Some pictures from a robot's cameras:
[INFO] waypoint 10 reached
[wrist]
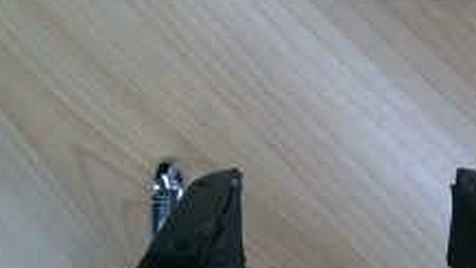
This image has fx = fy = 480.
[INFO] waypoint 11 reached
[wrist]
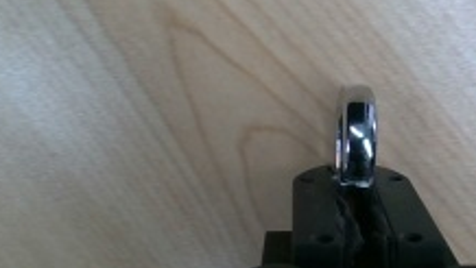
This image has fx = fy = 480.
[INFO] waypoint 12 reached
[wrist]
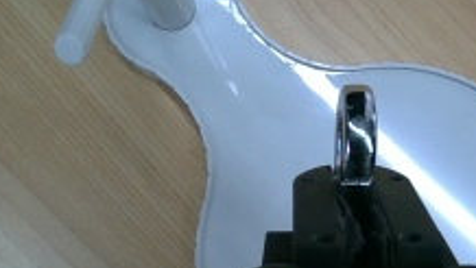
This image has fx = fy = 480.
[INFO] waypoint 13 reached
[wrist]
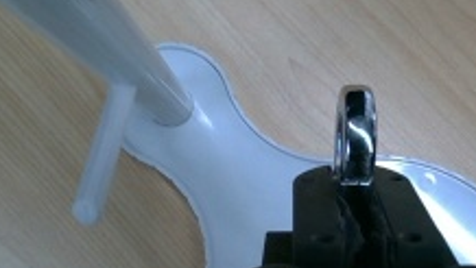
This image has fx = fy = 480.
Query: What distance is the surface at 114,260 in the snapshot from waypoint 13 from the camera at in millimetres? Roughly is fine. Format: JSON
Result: {"estimate_mm": 233}
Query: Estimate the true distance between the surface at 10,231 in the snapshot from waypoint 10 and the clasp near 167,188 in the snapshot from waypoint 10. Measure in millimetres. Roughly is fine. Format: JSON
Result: {"estimate_mm": 71}
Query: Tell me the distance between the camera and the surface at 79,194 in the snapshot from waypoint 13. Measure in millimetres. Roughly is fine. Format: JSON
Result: {"estimate_mm": 126}
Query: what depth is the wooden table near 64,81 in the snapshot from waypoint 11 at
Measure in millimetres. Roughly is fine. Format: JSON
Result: {"estimate_mm": 113}
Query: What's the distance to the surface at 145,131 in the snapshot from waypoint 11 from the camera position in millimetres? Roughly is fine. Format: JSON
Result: {"estimate_mm": 112}
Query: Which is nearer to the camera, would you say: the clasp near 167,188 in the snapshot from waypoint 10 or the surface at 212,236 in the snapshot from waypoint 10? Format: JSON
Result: {"estimate": "surface at 212,236 in the snapshot from waypoint 10"}
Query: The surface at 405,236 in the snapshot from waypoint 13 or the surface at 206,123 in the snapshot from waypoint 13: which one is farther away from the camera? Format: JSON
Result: {"estimate": "surface at 206,123 in the snapshot from waypoint 13"}
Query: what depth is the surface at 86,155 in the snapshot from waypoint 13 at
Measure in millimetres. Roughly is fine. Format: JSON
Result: {"estimate_mm": 242}
